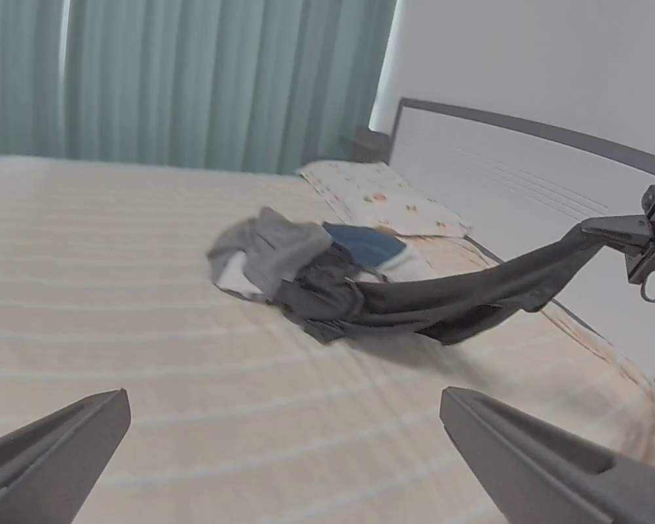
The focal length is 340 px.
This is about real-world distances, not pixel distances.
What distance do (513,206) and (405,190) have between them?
0.409 metres

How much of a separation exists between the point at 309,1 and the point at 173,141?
1025mm

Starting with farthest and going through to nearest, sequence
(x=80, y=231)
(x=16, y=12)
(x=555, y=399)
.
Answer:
(x=16, y=12) → (x=80, y=231) → (x=555, y=399)

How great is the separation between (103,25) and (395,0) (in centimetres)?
154.5

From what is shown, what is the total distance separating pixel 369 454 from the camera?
401mm

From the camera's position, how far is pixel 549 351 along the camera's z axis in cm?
67.4

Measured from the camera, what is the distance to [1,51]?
101.3 centimetres

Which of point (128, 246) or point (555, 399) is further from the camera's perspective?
point (128, 246)

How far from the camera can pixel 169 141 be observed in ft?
5.136

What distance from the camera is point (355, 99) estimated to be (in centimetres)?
182.2

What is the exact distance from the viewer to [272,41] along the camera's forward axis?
4.889 feet

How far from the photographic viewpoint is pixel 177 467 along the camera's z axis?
0.323 metres

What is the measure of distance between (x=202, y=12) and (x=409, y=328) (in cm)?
167.2

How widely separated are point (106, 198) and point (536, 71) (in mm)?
1378

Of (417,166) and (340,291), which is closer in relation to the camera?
(340,291)

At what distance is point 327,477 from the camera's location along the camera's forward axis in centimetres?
36.1

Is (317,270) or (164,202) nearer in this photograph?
(317,270)

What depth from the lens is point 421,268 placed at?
762 millimetres

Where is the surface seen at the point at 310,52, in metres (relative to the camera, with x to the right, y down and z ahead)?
(-0.068, -1.096, 1.592)

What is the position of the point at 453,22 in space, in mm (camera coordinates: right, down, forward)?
(556, -974, 1187)

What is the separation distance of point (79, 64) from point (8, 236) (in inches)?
47.36

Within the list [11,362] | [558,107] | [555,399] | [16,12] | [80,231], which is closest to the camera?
[11,362]

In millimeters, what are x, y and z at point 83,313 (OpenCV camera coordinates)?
(-396, 93, 471)
